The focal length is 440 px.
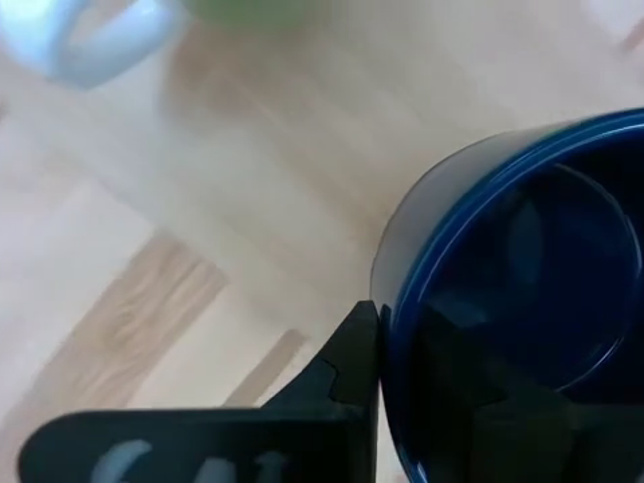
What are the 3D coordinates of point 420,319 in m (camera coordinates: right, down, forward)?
(0.021, 0.016, 0.090)

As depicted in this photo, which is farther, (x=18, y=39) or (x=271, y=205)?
(x=271, y=205)

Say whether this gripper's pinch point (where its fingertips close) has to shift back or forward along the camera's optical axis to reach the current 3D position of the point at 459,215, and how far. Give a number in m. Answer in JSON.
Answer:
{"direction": "back", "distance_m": 0.032}

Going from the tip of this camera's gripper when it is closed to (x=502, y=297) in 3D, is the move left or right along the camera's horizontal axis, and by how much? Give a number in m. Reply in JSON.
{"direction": "right", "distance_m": 0.046}

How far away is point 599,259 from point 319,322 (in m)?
0.121

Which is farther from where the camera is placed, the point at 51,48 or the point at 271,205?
the point at 271,205

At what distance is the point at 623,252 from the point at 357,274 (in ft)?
0.351

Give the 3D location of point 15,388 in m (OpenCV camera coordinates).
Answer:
(-0.169, 0.081, 0.248)

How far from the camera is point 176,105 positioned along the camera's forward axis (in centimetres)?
18.2

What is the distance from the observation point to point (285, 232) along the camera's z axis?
0.197 m

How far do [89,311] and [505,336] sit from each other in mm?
212

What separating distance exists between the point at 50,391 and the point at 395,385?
0.241 meters

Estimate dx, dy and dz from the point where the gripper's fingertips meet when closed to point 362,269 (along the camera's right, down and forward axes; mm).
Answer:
(2, -7, 95)

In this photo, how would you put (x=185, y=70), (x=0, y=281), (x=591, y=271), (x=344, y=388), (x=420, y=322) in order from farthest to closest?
(x=0, y=281), (x=185, y=70), (x=591, y=271), (x=420, y=322), (x=344, y=388)

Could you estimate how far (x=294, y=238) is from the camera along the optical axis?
7.80 inches

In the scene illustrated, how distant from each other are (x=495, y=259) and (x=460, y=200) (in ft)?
0.262

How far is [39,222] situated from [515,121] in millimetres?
240

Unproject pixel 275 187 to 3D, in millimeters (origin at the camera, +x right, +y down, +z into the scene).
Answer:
(-20, -24, 192)

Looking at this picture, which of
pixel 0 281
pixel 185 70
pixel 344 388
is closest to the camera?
pixel 344 388

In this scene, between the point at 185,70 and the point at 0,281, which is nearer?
the point at 185,70

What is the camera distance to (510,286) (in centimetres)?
14.8

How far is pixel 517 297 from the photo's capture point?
148 mm

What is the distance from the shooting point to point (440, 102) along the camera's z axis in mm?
189

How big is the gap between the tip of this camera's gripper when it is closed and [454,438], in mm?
47

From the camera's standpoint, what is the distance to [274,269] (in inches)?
7.90

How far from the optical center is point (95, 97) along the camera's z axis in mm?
179

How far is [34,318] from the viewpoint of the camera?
0.240m
